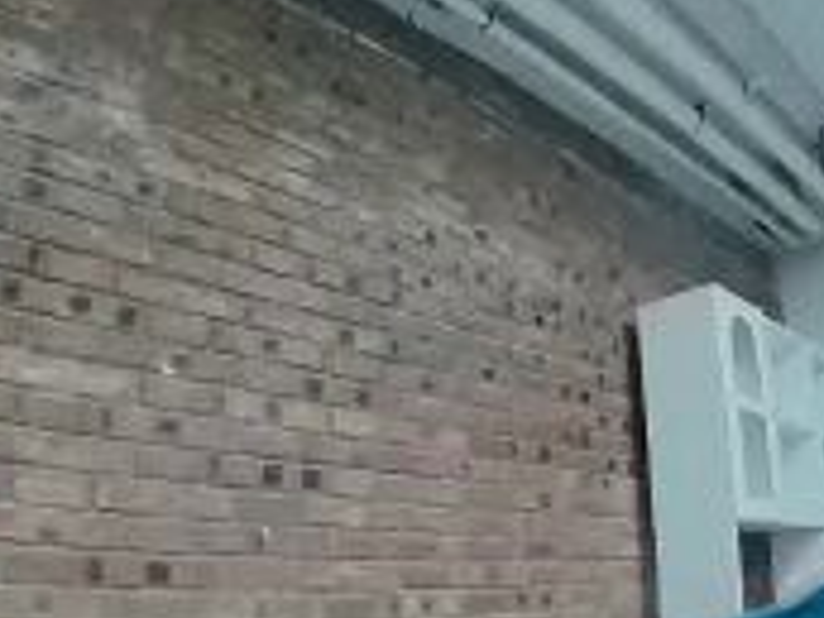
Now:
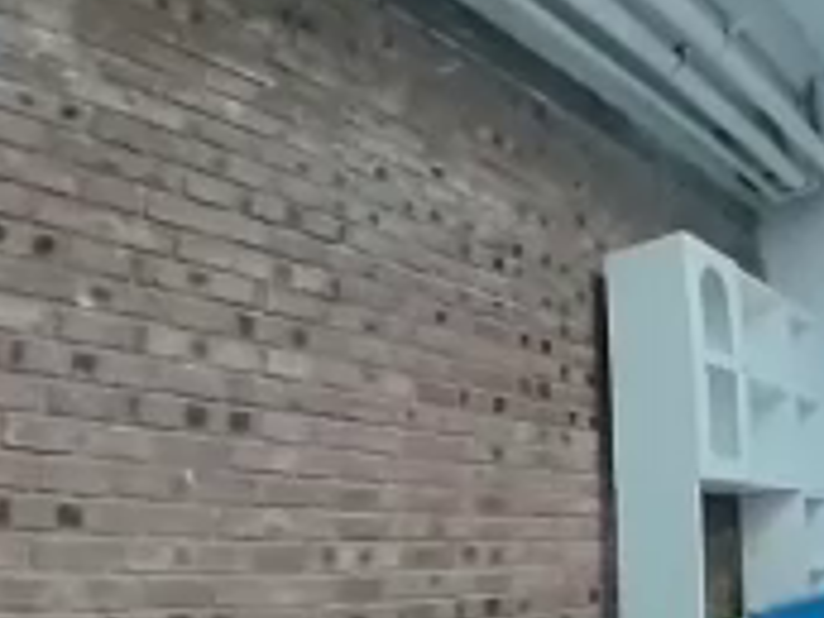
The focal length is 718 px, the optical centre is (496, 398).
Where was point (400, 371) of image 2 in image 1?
[454, 426]
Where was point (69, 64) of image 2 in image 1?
[141, 141]
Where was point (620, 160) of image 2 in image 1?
[645, 214]
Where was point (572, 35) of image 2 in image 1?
[600, 98]
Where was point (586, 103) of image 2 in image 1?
[612, 160]
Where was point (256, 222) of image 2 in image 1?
[320, 290]
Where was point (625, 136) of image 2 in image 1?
[648, 190]
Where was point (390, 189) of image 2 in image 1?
[439, 252]
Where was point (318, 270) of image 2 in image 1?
[377, 332]
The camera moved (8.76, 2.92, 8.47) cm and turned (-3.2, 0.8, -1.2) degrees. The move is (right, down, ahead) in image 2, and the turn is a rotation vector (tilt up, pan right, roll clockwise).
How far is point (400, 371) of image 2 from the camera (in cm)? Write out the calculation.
Same point in image 1: (454, 426)
Lens distortion: small
Without the rotation = (454, 426) rotated by (3.2, -0.8, 1.2) degrees = (444, 385)
Parallax in x = 444 - 400 = 44 px
Pixels from centre = 444 - 496 = -52 px
Depth = (focal length · move right - pixels from centre · move ahead) / parallax = (718 · 8.76 - (-52) · 8.47) / 44 = (6289.68 - (-440.44)) / 44 = 6730.12 / 44 = 153.0 cm
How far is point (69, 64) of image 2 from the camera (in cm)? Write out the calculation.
Same point in image 1: (141, 141)
Lens distortion: too large to triangulate
Depth ≈ 108.0 cm
